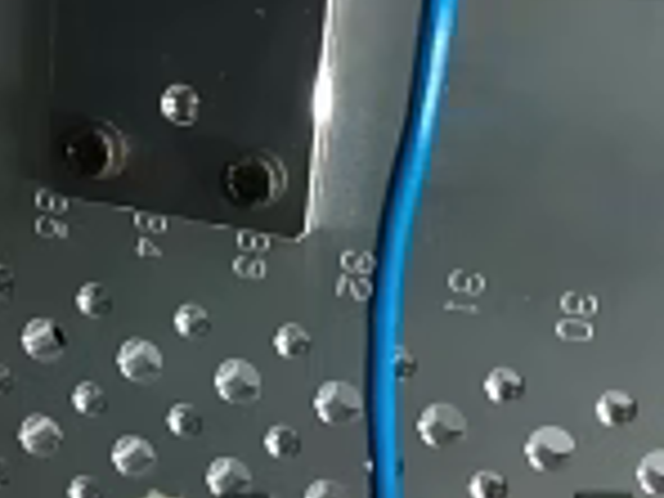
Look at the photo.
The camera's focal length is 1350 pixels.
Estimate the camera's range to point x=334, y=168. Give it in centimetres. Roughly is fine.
24cm.
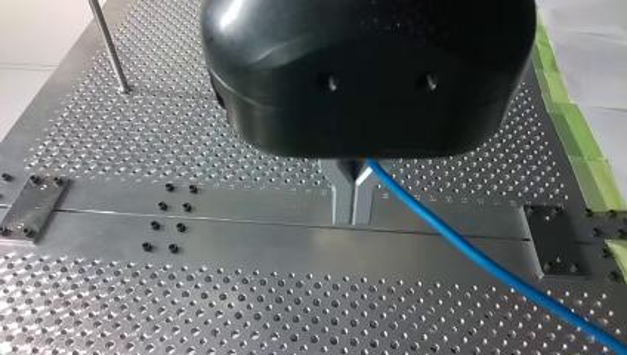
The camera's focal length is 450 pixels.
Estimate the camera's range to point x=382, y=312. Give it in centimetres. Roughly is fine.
47cm.
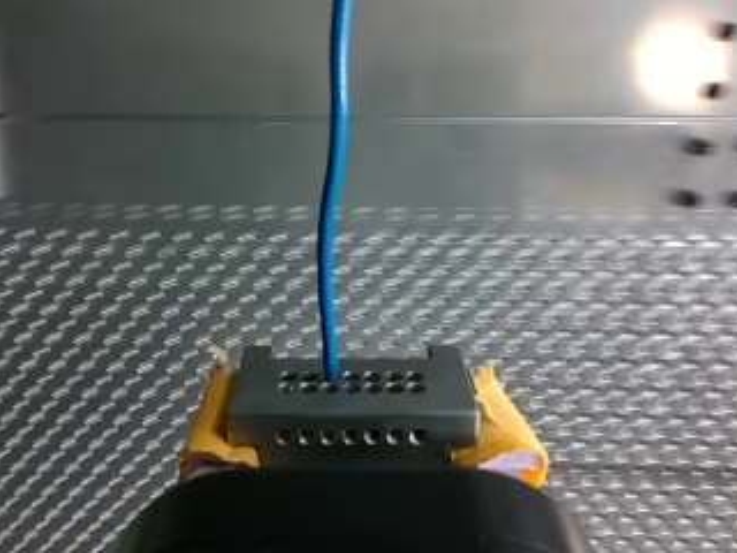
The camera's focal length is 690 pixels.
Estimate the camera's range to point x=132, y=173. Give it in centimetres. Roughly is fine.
41cm.
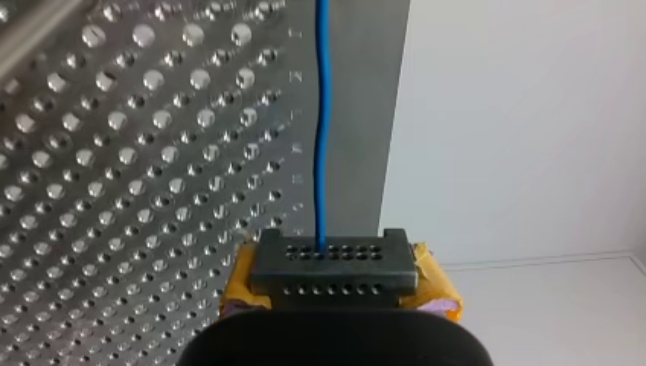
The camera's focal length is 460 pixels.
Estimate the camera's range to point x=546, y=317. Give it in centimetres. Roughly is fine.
119cm.
